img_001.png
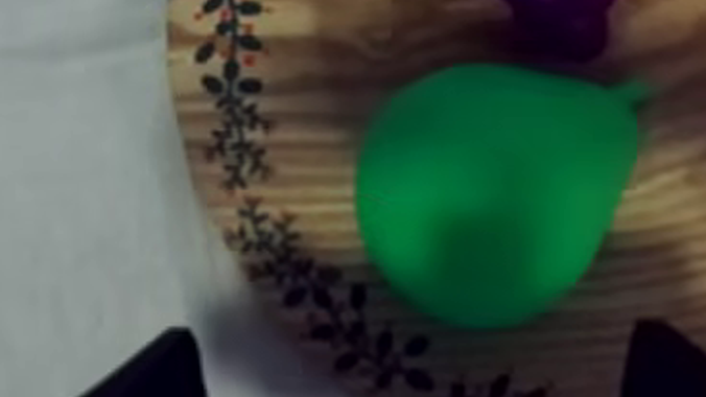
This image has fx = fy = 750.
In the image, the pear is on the right.
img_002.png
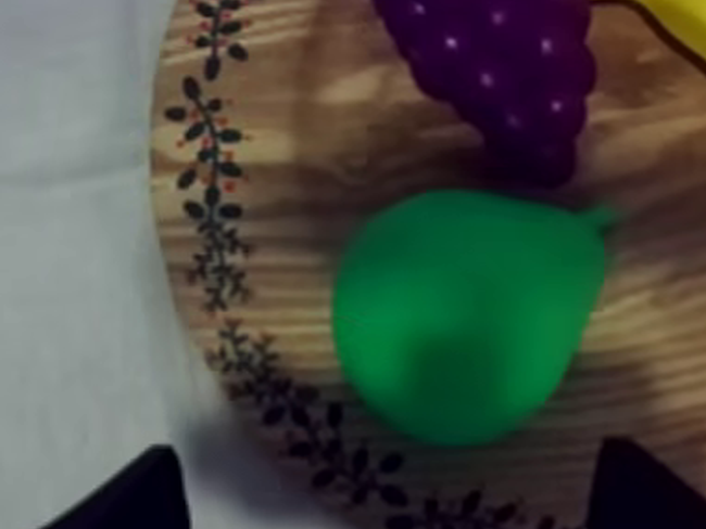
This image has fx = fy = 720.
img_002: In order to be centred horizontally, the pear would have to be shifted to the left.
